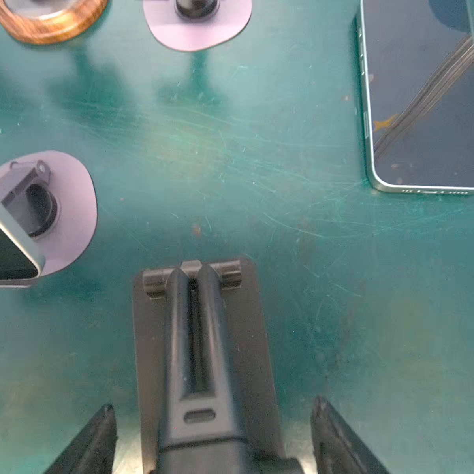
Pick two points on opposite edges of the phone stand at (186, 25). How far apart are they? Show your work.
Real size ≈ 7.6 cm
Endpoints: (148, 25), (245, 25)
Apparent size = 245 - 148 = 97 px
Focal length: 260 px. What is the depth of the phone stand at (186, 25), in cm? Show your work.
Distance = focal length * real size / apparent size = 260 * 7.6 / 97 = 20.4 cm
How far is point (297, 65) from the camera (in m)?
0.193
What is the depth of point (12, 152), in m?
0.188
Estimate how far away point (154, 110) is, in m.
0.190
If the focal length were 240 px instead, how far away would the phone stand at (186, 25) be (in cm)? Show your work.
Distance = focal length * real size / apparent size = 240 * 7.6 / 97 = 18.8 cm
